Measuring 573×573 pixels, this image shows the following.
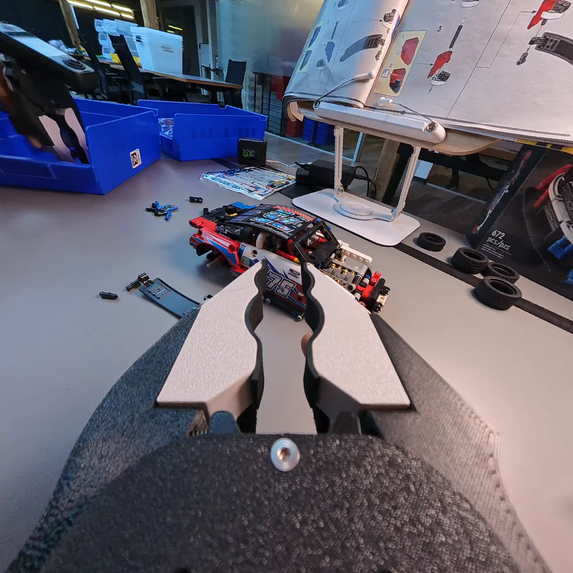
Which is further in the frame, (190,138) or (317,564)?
(190,138)

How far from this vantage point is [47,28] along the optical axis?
4426mm

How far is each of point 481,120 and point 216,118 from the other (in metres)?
0.565

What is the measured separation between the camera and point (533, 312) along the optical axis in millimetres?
307

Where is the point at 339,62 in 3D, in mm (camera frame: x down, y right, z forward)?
(-334, 79, 359)

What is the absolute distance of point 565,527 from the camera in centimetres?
14.7

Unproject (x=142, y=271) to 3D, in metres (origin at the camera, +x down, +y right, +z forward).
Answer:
(-0.018, -0.169, 0.283)

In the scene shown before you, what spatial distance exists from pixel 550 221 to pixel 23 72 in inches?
30.13

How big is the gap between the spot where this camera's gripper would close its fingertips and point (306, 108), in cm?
41.3

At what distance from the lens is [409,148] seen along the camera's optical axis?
1511 millimetres

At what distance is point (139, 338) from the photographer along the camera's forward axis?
0.214 meters

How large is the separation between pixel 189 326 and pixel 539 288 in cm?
48.4

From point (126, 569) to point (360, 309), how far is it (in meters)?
0.087

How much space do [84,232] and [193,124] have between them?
405 millimetres

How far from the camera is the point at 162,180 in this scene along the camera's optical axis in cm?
50.4

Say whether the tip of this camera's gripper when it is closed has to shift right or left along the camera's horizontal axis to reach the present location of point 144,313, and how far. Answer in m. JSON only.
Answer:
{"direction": "left", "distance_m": 0.139}

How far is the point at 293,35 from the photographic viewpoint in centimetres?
390.2

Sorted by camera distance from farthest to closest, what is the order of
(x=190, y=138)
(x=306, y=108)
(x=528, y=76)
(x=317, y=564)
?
1. (x=190, y=138)
2. (x=306, y=108)
3. (x=528, y=76)
4. (x=317, y=564)

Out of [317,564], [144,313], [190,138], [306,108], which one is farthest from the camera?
[190,138]

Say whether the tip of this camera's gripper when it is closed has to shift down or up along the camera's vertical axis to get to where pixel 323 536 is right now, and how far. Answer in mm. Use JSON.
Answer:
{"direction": "down", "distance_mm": 56}

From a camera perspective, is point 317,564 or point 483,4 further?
point 483,4

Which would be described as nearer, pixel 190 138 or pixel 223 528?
pixel 223 528

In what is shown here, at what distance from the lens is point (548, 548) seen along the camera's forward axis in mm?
138

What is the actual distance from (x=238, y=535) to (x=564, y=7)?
469 millimetres

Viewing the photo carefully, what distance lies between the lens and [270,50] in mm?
4255

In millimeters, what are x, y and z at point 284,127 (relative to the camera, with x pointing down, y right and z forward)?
(-3199, -33, 4849)

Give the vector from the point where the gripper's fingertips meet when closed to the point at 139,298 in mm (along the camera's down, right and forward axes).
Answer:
(27, -153, 97)
